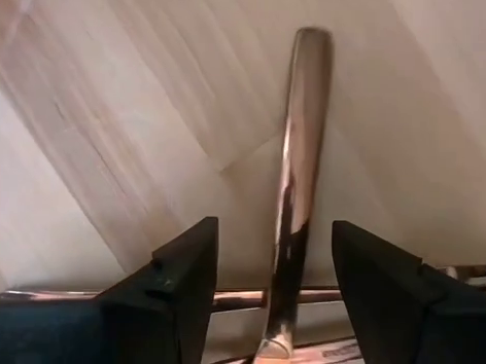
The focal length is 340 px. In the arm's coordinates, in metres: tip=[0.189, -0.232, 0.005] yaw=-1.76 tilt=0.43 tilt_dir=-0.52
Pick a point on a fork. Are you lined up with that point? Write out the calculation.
Fork: pixel (481, 277)
Where the gripper would land: (274, 236)
Offset right in the image ≈ 0.087 m
Offset up in the image ≈ -0.018 m
Image right, in the arm's axes = (cos(yaw), sin(yaw)) = (cos(-1.76), sin(-1.76)) = (-0.188, -0.982)
Image up, in the arm's axes = (-sin(yaw), cos(yaw)) = (0.982, -0.188)
Move = offset right × image right + offset up × image up = 0.087 × (-0.188, -0.982) + (-0.018) × (0.982, -0.188) = (-0.034, -0.082) m
Goal = tip + move = (0.189, -0.232) + (-0.034, -0.082) = (0.155, -0.314) m
Distance to move = √((-0.034)² + (-0.082)²) = 0.089 m
Lined up (within 0.02 m)? 0.089 ≥ 0.02, so no
